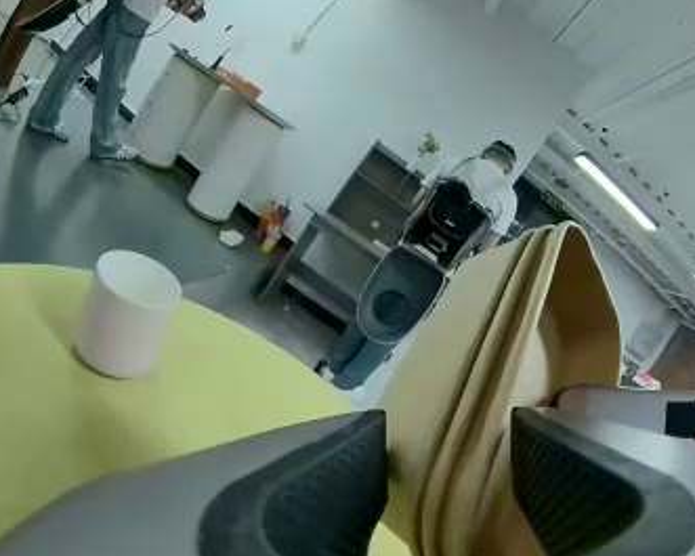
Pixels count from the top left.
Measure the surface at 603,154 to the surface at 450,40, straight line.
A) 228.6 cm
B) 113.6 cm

B)

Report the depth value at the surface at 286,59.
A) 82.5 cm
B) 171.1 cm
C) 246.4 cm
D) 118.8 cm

D)

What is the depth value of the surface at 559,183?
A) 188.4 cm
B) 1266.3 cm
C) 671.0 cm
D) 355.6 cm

A)

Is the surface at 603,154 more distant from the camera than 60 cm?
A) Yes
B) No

A)

